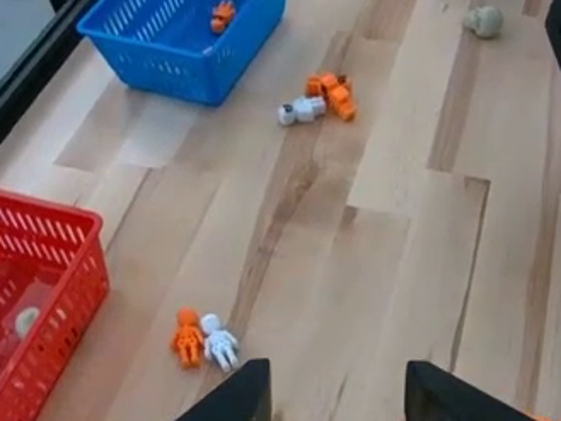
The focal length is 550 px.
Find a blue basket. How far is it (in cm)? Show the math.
Position in the image: (173, 60)
Endpoints: (92, 40), (263, 40)
Apparent span = 263 - 92 = 171 px
True span ≈ 13.0 cm
Depth = focal length · true span / apparent span = 550 · 13.0 / 171 = 41.8 cm
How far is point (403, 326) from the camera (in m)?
0.32
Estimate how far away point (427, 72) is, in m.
0.42
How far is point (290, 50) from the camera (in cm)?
45.0
